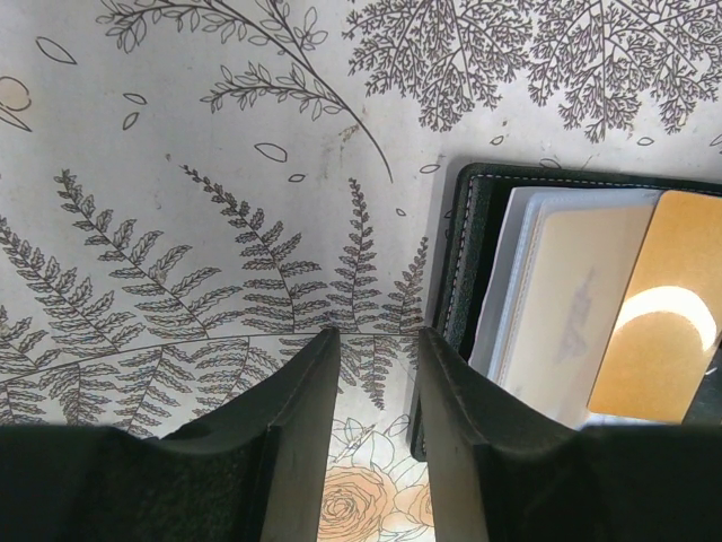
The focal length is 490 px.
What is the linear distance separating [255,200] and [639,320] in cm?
12.8

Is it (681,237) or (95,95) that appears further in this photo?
(681,237)

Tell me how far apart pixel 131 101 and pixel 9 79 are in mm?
25

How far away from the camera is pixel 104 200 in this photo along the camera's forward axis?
4.92 inches

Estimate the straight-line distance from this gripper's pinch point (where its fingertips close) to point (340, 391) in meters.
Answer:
0.025

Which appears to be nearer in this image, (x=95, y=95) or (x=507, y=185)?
(x=95, y=95)

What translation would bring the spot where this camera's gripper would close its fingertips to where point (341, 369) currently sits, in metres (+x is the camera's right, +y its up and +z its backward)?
(-0.012, -0.011, -0.007)

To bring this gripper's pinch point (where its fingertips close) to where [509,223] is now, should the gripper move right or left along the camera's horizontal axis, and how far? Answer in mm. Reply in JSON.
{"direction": "right", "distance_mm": 37}

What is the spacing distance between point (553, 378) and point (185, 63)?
0.472 feet

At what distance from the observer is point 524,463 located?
0.044 meters

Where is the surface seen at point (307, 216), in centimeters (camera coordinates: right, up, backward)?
(-1.5, 1.5, -13.6)

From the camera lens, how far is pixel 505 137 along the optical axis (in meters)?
0.137

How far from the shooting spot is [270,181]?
0.130 meters

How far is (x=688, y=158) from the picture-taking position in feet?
0.494

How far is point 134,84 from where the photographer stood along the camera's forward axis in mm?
117

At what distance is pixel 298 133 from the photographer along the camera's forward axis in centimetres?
12.7

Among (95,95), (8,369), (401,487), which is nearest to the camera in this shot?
(95,95)

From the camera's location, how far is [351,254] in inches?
5.59

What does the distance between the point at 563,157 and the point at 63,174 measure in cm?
13.5

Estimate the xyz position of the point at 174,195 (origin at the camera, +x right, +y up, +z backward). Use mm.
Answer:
(-48, 19, -128)

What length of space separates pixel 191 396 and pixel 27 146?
0.260ft

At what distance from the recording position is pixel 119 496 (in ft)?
0.120

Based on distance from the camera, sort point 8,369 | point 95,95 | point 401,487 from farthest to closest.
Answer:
1. point 401,487
2. point 8,369
3. point 95,95

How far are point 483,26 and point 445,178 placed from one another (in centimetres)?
4.1

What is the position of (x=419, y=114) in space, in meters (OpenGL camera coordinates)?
(0.016, 0.042, -0.131)

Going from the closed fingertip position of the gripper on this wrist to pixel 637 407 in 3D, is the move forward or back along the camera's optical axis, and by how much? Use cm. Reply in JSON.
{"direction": "forward", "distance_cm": 2.1}

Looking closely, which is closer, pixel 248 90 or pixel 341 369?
pixel 248 90
